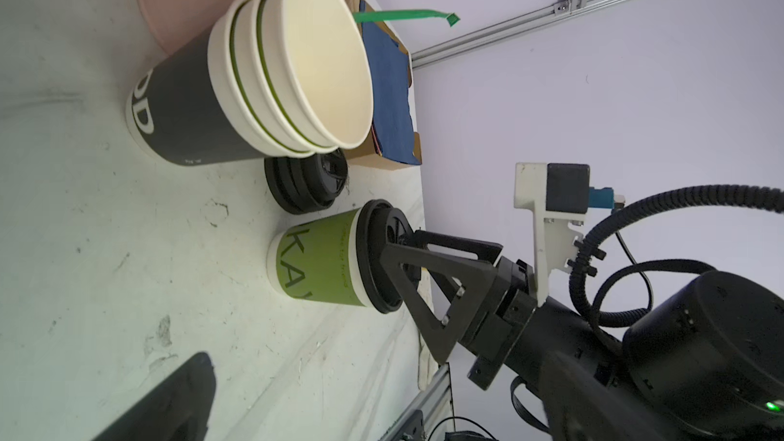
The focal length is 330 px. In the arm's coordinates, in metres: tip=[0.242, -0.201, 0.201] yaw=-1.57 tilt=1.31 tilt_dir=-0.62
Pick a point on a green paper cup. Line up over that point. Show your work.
Green paper cup: at (317, 268)
Going straight down, the gripper lands at: (55, 362)
Offset right in the image ≈ 0.127 m
Offset up in the image ≈ 0.062 m
Image right, in the arm's axes = (cos(yaw), sin(yaw)) = (cos(-1.57), sin(-1.57)) = (0.001, -1.000)
Image up, in the arm's axes = (-sin(yaw), cos(yaw)) = (1.000, 0.001)
Move = offset right × image right + offset up × image up = 0.127 × (0.001, -1.000) + 0.062 × (1.000, 0.001) = (0.062, -0.127) m
Goal = tip + move = (0.242, -0.201) + (0.062, -0.127) = (0.304, -0.328) m
Length of the move = √(0.062² + (-0.127)²) = 0.141 m
Already lined up (within 0.02 m)? 0.141 ≥ 0.02, so no
